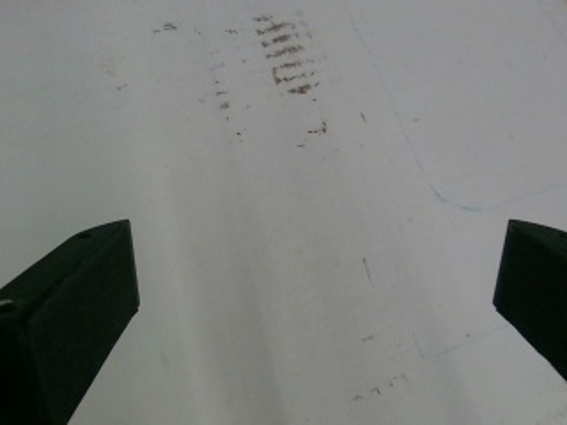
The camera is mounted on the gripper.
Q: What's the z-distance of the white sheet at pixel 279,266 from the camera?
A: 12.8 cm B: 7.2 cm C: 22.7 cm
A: C: 22.7 cm
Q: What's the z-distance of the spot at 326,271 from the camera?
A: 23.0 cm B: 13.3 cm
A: A: 23.0 cm
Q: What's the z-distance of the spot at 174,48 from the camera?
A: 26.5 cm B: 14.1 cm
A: A: 26.5 cm
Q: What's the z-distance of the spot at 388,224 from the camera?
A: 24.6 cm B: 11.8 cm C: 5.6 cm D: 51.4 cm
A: A: 24.6 cm
